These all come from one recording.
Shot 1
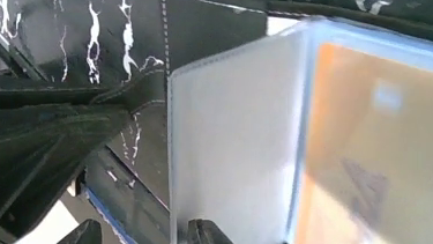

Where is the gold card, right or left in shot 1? right
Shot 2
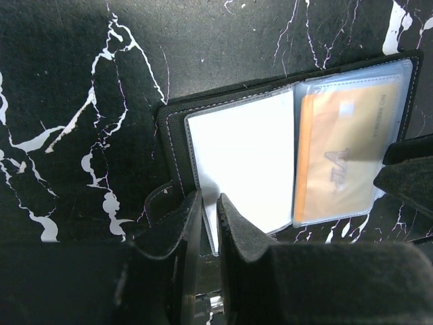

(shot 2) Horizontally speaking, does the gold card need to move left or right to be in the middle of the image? left
